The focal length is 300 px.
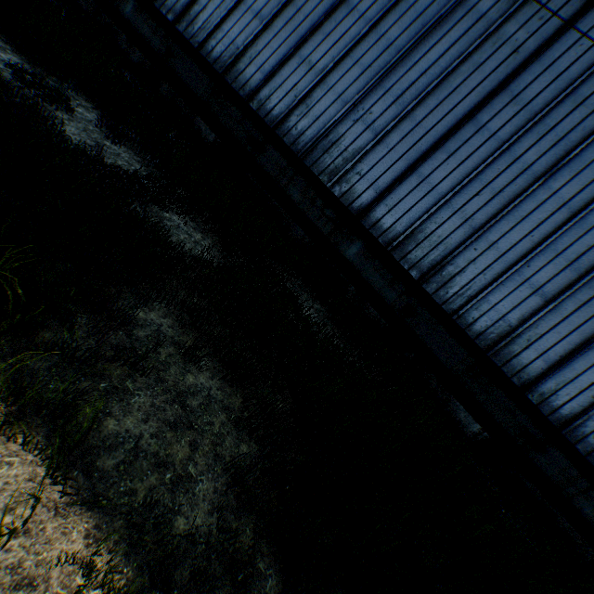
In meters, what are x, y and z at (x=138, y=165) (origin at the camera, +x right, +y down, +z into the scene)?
(-3.34, -2.77, 6.27)

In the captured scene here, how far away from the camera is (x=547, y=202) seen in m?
8.72

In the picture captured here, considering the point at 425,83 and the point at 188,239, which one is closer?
the point at 188,239

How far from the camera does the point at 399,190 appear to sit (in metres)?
9.51

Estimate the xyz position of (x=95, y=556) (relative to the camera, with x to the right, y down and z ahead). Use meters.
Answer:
(-1.32, 1.70, 1.94)

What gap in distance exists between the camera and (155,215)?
5371 millimetres

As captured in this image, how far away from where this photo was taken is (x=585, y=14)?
8.57 metres

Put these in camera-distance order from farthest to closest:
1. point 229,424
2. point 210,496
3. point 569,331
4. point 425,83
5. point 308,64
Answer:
1. point 308,64
2. point 425,83
3. point 569,331
4. point 229,424
5. point 210,496

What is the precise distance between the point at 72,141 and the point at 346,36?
9615 millimetres

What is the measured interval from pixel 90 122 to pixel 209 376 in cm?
603

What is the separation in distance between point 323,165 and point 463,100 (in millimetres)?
4635

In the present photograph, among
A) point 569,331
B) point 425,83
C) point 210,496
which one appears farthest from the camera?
point 425,83

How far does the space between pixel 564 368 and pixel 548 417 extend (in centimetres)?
151

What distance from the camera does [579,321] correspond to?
853 cm

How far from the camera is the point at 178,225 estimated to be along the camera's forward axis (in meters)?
5.71

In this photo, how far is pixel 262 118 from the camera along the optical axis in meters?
10.3

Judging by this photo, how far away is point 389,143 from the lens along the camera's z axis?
9586 millimetres

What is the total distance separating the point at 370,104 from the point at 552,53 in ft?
17.3

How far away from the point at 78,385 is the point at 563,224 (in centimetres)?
1174

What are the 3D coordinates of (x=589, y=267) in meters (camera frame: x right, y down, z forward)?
(8.38, -0.84, 8.50)

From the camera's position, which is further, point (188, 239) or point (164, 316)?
point (188, 239)

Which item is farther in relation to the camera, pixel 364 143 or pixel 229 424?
pixel 364 143

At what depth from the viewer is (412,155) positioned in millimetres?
9445
